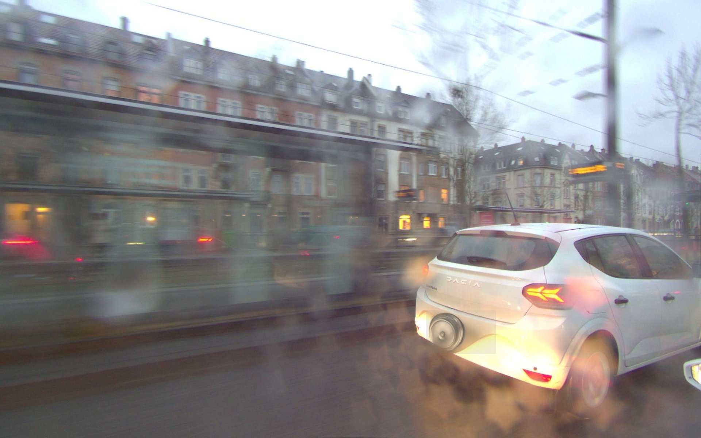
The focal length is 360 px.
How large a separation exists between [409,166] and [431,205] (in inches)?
228

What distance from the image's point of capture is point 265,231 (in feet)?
15.7

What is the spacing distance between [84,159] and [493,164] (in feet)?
208

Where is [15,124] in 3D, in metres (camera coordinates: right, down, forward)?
(-4.36, -1.21, 4.65)

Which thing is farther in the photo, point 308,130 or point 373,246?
point 373,246

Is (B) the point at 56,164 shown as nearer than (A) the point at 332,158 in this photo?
No

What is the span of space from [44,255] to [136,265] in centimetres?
1194

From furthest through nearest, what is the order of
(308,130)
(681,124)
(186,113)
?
1. (681,124)
2. (308,130)
3. (186,113)

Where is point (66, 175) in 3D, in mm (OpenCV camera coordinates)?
(-23675, -3657, 29679)

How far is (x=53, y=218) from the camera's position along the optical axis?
520 inches

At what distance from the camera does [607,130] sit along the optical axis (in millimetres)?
9789

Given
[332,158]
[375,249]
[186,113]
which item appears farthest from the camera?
[375,249]

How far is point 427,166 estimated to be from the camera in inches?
1891

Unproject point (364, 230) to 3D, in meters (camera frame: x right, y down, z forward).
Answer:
(0.18, 0.14, 5.82)

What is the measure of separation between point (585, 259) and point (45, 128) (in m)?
6.54

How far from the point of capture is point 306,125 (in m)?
5.25

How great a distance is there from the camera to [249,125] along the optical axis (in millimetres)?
4669

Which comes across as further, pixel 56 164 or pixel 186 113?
pixel 56 164

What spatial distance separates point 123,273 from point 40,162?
3346 centimetres

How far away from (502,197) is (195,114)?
225ft

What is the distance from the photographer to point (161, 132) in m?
5.49

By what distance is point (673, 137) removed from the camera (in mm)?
13556

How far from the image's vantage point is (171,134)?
561 centimetres
